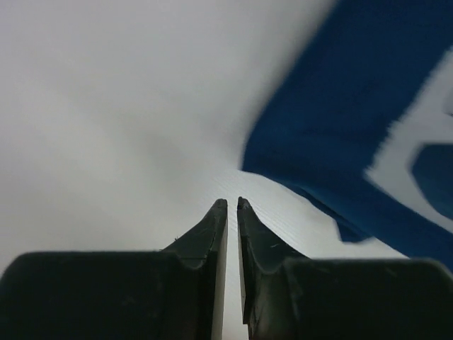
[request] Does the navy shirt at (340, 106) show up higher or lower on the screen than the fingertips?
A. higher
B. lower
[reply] A
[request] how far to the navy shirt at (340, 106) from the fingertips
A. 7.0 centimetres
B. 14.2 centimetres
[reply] B
